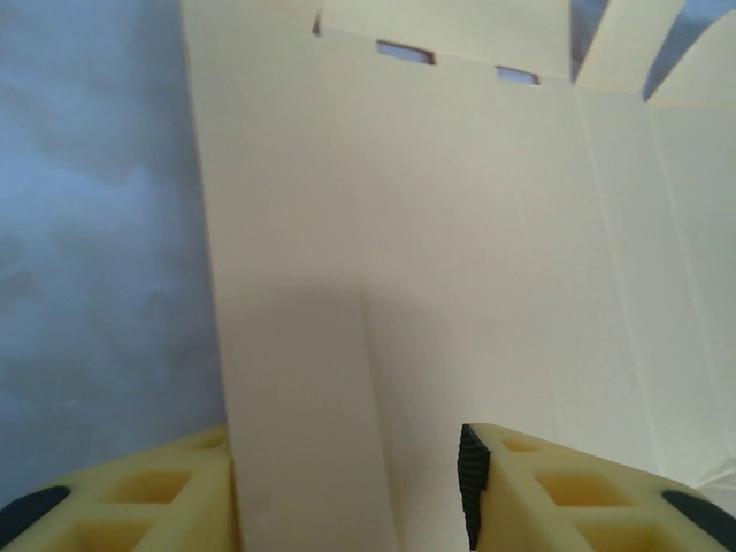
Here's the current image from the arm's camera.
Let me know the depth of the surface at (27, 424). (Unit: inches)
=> 3.3
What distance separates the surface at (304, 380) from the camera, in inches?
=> 3.7
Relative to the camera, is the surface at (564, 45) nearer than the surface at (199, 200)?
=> No
